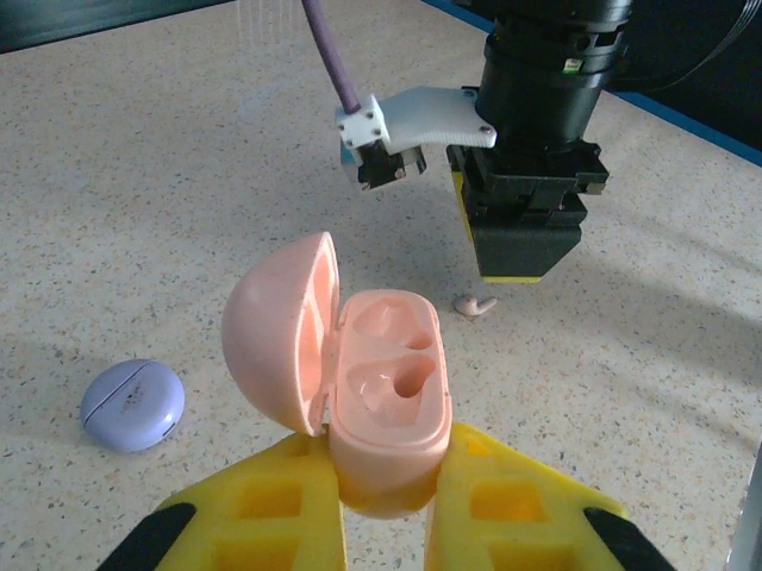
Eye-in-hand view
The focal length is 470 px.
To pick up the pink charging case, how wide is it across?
The pink charging case: about 44 mm.
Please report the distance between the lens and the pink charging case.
The depth is 85 mm.
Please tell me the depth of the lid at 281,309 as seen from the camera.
Approximately 71 mm.
